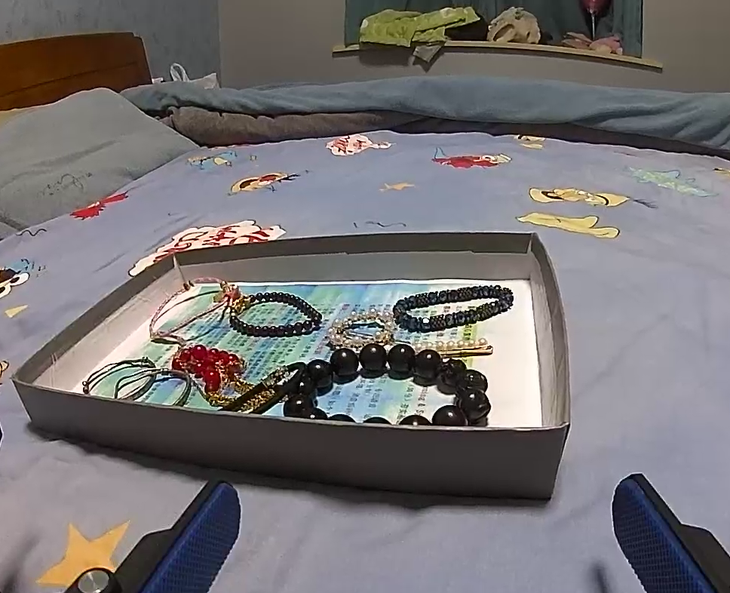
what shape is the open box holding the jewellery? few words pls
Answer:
shallow and rectangular
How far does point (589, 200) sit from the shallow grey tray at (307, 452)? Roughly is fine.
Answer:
48 cm.
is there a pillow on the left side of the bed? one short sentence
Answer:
Yes, there's a pillow on the left.
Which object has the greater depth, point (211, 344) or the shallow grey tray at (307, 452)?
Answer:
Point (211, 344).
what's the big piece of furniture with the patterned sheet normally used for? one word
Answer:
Sleeping
